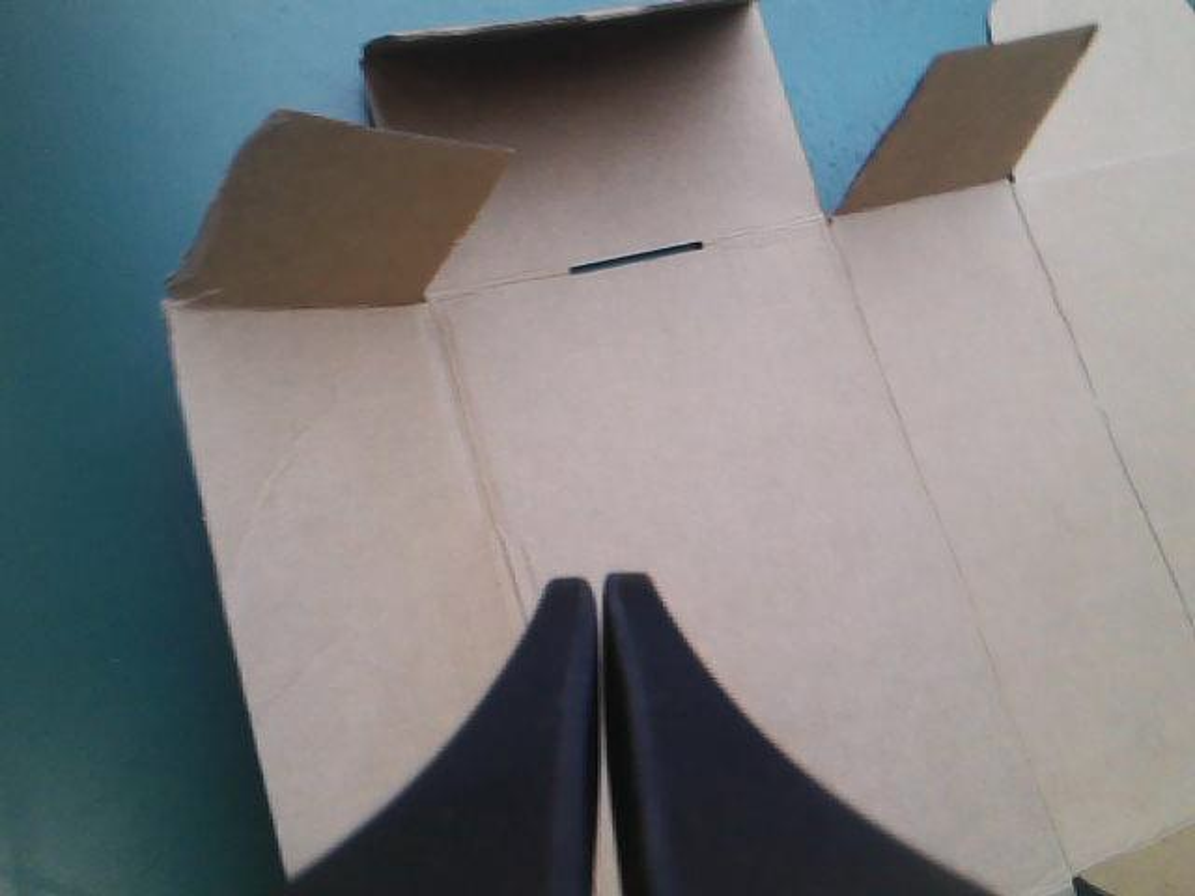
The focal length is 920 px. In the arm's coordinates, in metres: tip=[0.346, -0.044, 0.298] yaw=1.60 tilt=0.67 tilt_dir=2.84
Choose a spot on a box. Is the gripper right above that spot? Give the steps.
Box: at (516, 336)
Spot straight below the gripper: (441, 653)
Offset right in the image ≈ 0.028 m
Offset up in the image ≈ 0.122 m
Image right, in the arm's axes = (cos(yaw), sin(yaw)) = (cos(1.60), sin(1.60)) = (-0.029, 1.000)
Image up, in the arm's axes = (-sin(yaw), cos(yaw)) = (-1.000, -0.029)
Move = offset right * image right + offset up * image up = 0.028 * (-0.029, 1.000) + 0.122 * (-1.000, -0.029) = (-0.123, 0.024) m
New position = tip + move = (0.346, -0.044) + (-0.123, 0.024) = (0.223, -0.020) m
Length of the move = sqrt((-0.123)^2 + 0.024^2) = 0.125 m
Lined up (within 0.02 m)? 0.125 >= 0.02, so no
